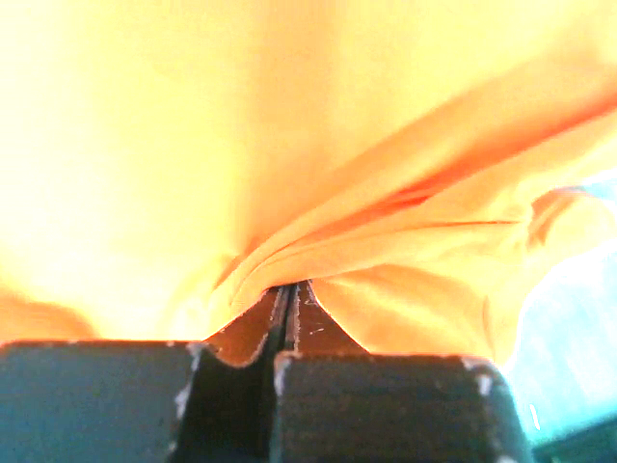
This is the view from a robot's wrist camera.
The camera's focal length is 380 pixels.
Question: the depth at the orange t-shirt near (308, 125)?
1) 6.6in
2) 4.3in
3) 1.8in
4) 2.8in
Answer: 2

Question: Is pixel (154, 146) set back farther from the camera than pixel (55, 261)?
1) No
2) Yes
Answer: 1

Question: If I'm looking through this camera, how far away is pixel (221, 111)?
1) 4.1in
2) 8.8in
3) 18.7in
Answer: 1

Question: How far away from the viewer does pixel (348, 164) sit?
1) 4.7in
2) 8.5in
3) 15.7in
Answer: 1

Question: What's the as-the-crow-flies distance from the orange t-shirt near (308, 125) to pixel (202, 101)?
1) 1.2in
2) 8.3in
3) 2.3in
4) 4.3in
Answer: 1

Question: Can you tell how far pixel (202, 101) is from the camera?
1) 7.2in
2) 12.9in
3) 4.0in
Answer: 3

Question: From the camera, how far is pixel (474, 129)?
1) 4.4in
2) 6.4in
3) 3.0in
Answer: 1

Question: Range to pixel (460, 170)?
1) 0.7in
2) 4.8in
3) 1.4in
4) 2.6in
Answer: 2

